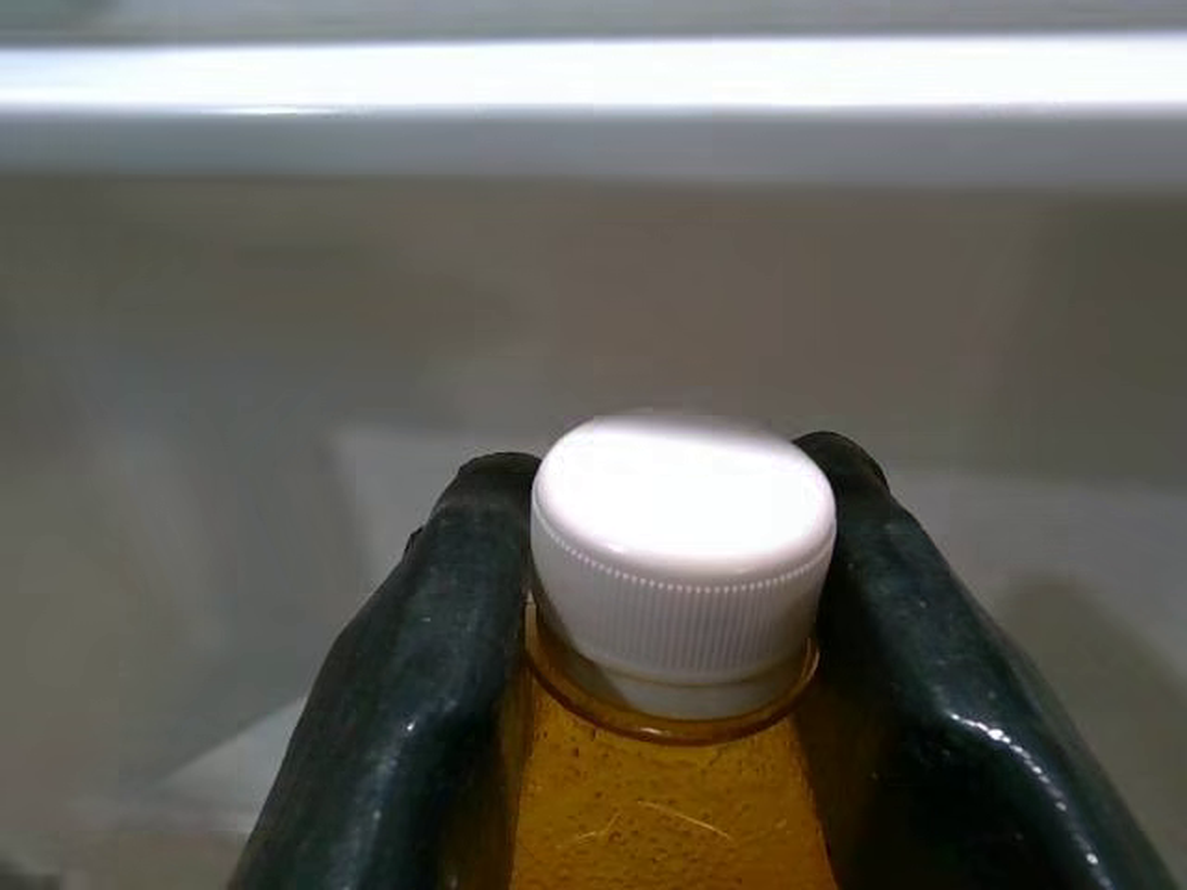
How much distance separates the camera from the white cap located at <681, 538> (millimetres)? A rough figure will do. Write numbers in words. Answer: Sixty-two millimetres
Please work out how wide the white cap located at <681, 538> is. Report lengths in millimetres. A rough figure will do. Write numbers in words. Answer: Twenty-five millimetres
